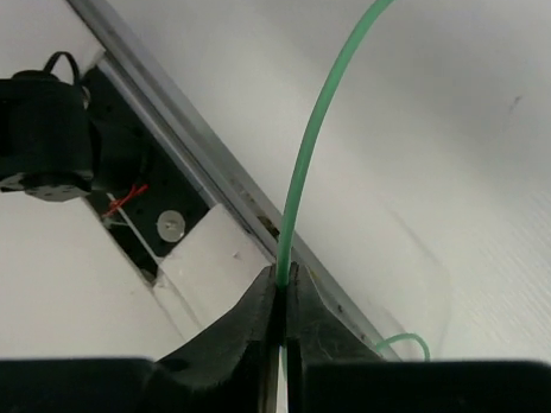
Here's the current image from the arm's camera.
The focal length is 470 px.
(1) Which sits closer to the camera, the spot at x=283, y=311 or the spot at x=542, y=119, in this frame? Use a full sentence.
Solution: The spot at x=283, y=311 and the spot at x=542, y=119 differ in depth, and the closer of them is the spot at x=283, y=311.
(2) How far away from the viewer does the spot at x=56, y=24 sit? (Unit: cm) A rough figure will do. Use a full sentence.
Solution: From where the picture was taken, the spot at x=56, y=24 is about 50 cm away.
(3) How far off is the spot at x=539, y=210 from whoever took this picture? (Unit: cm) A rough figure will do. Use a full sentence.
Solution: Judging by eye, the spot at x=539, y=210 is 31 cm from the camera.
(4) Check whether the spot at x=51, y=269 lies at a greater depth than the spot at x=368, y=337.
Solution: yes
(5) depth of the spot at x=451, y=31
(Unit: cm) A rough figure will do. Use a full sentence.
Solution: The distance from the camera to the spot at x=451, y=31 is 34 cm.
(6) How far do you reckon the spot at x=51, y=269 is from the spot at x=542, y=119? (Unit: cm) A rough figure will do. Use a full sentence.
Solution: As the crow flies, the spot at x=51, y=269 to the spot at x=542, y=119 is 49 cm.
